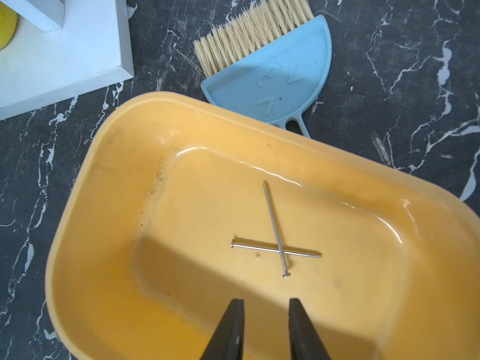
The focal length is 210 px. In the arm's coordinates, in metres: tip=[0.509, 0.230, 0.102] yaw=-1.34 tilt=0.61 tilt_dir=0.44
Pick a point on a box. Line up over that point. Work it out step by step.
Box: at (81, 200)
Going straight down, the gripper lands at: (281, 268)
Error right in the image ~ -0.131 m
Error up in the image ~ 0.048 m
Image right, in the arm's axes = (cos(yaw), sin(yaw)) = (cos(-1.34), sin(-1.34)) = (0.229, -0.973)
Image up, in the arm's axes = (-sin(yaw), cos(yaw)) = (0.973, 0.229)
Move = error right * image right + error up * image up = -0.131 * (0.229, -0.973) + 0.048 * (0.973, 0.229) = (0.017, 0.138) m
Goal = tip + move = (0.509, 0.230) + (0.017, 0.138) = (0.526, 0.368) m
Length of the move = sqrt(0.017**2 + 0.138**2) = 0.139 m
Lined up to begin with (within 0.02 m)? 0.139 >= 0.02, so no
